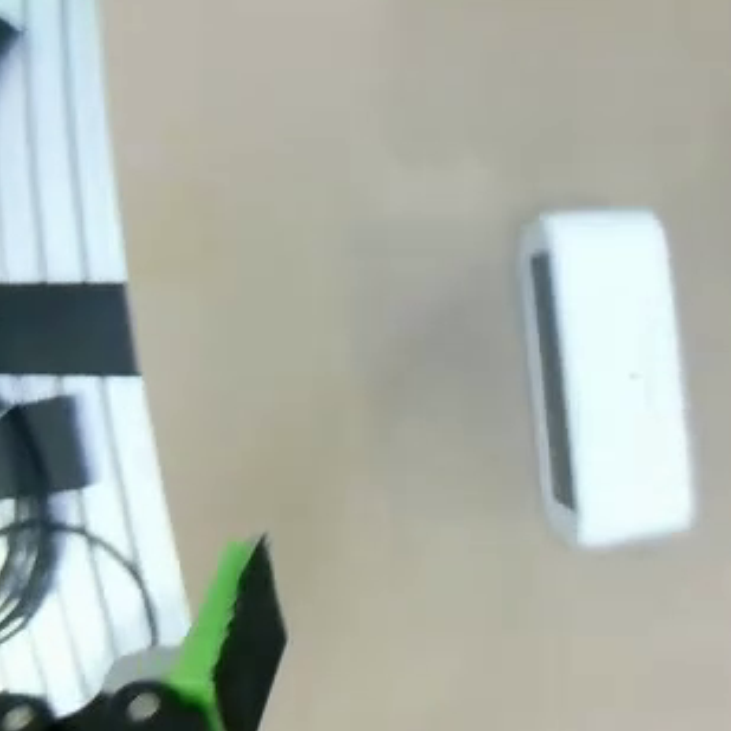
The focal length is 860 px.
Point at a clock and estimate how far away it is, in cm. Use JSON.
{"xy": [611, 374], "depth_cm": 33.0}
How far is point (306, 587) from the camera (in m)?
0.38
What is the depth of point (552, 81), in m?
0.41
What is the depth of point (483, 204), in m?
0.40
